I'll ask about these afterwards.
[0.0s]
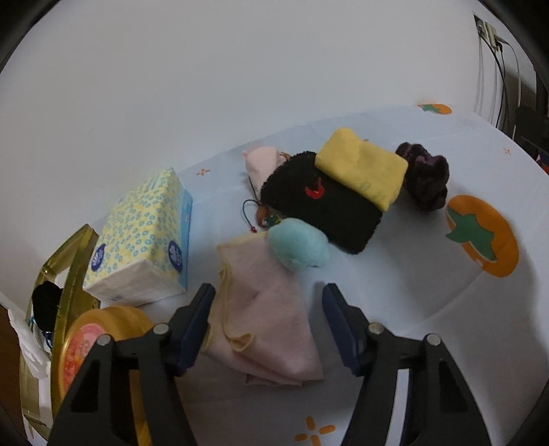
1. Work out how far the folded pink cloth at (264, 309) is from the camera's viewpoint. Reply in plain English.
The folded pink cloth at (264, 309) has a depth from the camera of 10.5 centimeters.
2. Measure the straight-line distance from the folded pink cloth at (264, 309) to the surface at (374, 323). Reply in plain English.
The distance separating the folded pink cloth at (264, 309) and the surface at (374, 323) is roughly 5.6 centimeters.
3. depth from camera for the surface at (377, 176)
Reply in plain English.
As far as I can tell, the surface at (377, 176) is 13.5 centimeters from the camera.
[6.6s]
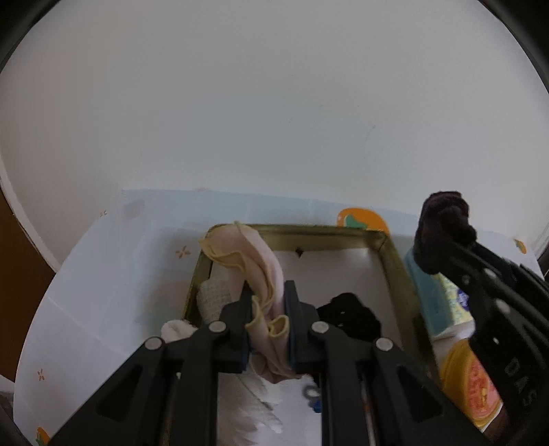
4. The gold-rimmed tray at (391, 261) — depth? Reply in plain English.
The gold-rimmed tray at (391, 261) appears at a camera distance of 22.0 centimeters.
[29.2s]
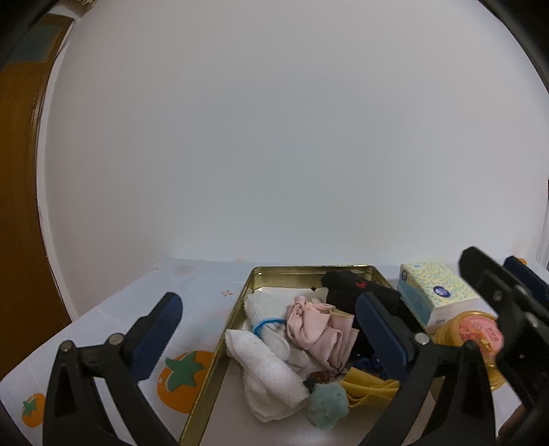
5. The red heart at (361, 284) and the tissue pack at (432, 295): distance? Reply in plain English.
The red heart at (361, 284) and the tissue pack at (432, 295) sit about 10.8 centimeters from each other.
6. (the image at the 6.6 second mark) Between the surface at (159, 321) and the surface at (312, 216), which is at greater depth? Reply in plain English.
From the camera's viewpoint, the farther of the surface at (159, 321) and the surface at (312, 216) is the surface at (312, 216).
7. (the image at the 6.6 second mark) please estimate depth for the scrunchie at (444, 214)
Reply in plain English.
The distance from the camera to the scrunchie at (444, 214) is 12.2 centimeters.
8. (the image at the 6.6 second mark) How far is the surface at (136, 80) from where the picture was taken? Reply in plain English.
The range from the camera to the surface at (136, 80) is 20.9 centimeters.
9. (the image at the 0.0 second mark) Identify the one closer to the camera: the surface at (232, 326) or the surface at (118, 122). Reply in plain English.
Comparing how far the surface at (232, 326) and the surface at (118, 122) are from the camera, the nearer is the surface at (232, 326).
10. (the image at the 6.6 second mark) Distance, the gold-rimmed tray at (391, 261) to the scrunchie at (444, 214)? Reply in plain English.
The gold-rimmed tray at (391, 261) and the scrunchie at (444, 214) are 10.8 centimeters apart.
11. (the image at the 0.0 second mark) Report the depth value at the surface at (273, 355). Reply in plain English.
The scene depth at the surface at (273, 355) is 8.8 centimeters.
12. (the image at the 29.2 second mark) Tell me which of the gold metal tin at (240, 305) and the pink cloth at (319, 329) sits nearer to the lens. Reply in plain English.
Between the gold metal tin at (240, 305) and the pink cloth at (319, 329), the lens is nearest to the pink cloth.
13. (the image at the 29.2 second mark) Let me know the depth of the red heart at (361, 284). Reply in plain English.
The z-distance from the camera to the red heart at (361, 284) is 23.8 centimeters.
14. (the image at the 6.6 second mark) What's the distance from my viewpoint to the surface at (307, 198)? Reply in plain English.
Along the camera's viewing axis, the surface at (307, 198) is 34.2 centimeters out.
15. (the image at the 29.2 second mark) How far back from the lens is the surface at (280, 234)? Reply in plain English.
The camera sees the surface at (280, 234) at a depth of 43.7 centimeters.
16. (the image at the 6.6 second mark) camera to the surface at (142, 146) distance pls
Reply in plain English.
The estimated depth of the surface at (142, 146) from the camera is 29.9 centimeters.
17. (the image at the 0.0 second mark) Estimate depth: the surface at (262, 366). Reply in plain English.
The depth of the surface at (262, 366) is 9.0 centimeters.
